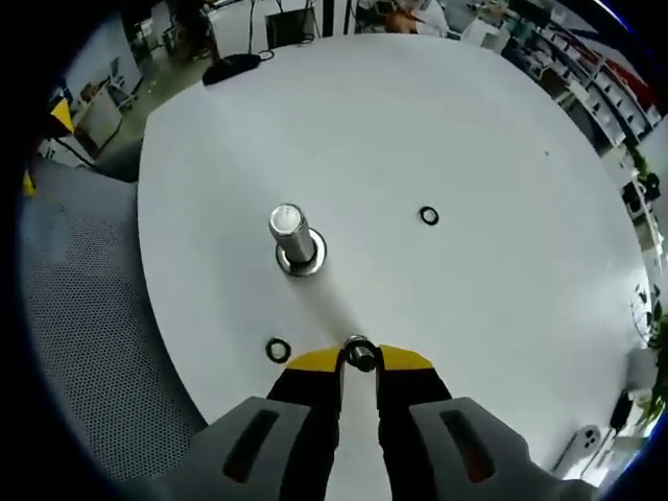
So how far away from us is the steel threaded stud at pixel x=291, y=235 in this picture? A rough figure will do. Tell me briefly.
It's 105 millimeters away.
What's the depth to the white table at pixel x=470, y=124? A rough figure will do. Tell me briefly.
I'd say 243 millimeters.
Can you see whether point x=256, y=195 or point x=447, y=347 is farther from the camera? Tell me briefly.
Point x=256, y=195 is farther.
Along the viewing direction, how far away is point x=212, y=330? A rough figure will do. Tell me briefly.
Approximately 146 millimeters.
